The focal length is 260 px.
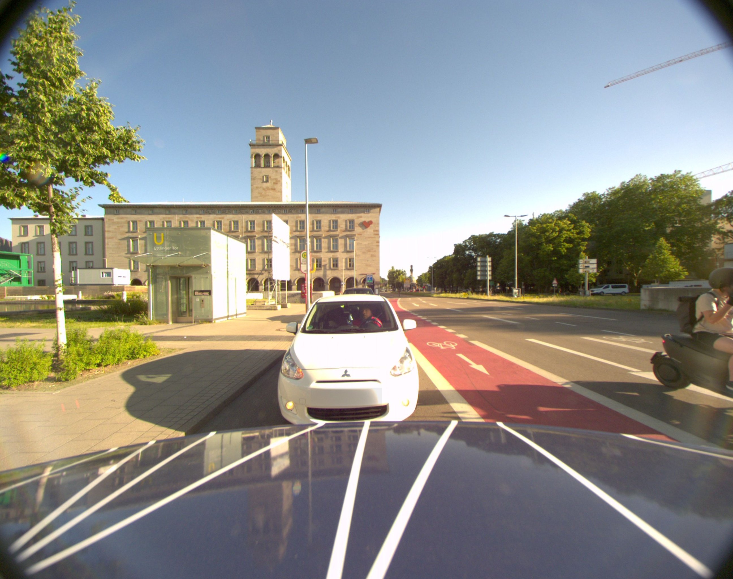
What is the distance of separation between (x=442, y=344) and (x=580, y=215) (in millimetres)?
81604

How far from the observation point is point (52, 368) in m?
4.82

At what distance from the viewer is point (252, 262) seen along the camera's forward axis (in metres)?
56.1

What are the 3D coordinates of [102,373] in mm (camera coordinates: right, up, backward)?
(-4963, -1509, -4815)

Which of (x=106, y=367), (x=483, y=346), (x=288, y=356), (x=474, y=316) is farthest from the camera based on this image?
(x=474, y=316)

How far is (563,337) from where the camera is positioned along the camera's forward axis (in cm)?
805

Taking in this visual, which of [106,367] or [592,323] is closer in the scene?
[106,367]

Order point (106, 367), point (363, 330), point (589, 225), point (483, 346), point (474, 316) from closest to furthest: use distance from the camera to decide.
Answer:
point (363, 330) < point (106, 367) < point (483, 346) < point (474, 316) < point (589, 225)

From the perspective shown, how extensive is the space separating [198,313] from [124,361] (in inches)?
261

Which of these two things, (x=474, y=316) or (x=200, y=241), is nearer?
(x=200, y=241)

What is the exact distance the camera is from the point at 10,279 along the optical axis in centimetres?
4564

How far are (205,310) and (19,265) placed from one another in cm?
6682

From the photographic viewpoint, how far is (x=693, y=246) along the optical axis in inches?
1938

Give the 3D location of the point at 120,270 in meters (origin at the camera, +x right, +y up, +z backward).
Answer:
(-43.53, 3.80, -45.33)

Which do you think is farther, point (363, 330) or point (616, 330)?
point (616, 330)

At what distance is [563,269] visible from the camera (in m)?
58.7

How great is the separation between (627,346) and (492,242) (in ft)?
241

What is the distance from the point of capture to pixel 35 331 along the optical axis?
9706mm

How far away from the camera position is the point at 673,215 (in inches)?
2053

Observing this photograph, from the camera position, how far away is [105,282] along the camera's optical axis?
145 feet

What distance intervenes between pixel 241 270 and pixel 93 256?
7119 cm

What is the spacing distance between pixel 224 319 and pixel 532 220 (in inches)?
3590

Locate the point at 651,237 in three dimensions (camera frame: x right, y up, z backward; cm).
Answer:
(5695, 1109, -5162)
